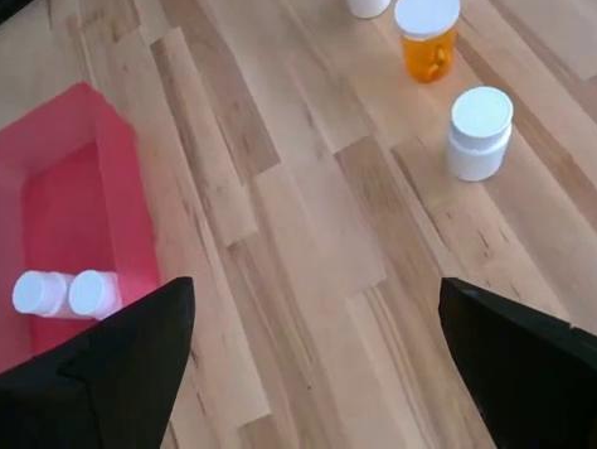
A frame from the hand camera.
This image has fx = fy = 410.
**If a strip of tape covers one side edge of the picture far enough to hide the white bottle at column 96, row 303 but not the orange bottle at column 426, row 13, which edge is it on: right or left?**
left

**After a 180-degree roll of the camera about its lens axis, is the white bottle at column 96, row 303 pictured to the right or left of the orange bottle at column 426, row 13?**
right

